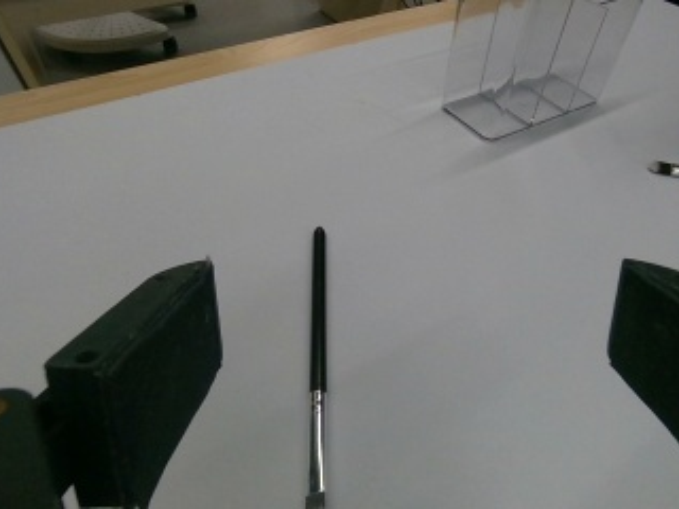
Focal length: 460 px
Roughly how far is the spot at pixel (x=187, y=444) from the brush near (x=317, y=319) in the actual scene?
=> Approximately 0.076 metres
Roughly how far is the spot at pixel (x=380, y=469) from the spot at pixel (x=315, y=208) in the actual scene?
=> Approximately 0.156 metres
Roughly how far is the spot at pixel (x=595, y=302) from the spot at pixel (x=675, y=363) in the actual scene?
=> Approximately 0.174 metres
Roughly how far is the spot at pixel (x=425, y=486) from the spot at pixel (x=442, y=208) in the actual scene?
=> Approximately 0.162 metres
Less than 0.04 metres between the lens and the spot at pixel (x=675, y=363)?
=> Nope
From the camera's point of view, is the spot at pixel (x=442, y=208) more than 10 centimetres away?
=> Yep
